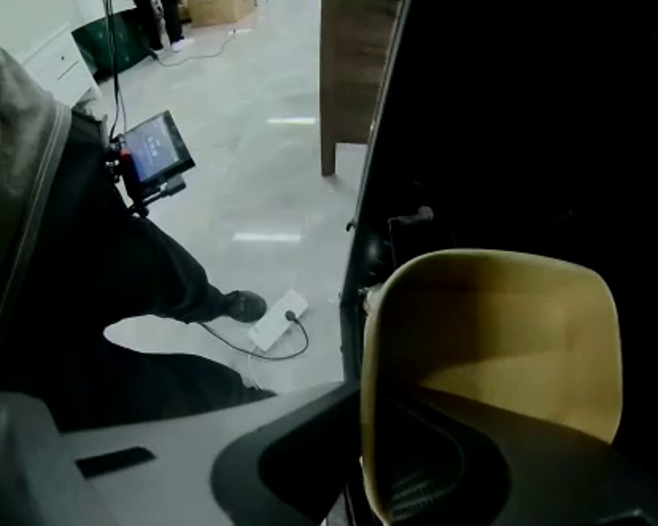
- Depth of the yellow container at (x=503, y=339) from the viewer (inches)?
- 4.7in
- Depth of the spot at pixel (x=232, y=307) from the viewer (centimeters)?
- 85.8cm
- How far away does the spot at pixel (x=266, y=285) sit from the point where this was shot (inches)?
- 37.2in
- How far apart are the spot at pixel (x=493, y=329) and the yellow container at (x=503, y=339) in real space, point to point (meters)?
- 0.010m
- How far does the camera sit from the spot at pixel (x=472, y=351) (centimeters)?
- 12.2cm
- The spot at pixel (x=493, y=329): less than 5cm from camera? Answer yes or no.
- no
